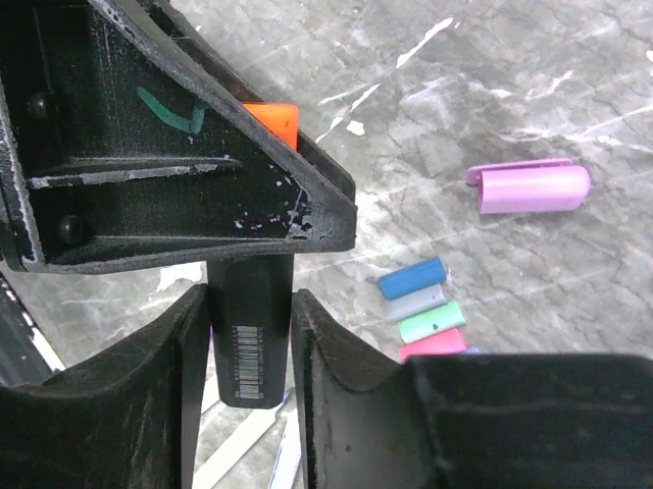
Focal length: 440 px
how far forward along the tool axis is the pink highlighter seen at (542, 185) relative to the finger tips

approx. 5.2 centimetres

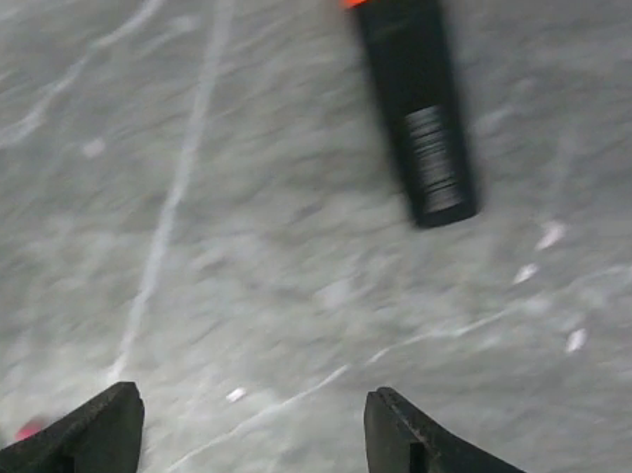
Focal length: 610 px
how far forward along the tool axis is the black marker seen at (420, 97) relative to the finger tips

approx. 9.3 centimetres

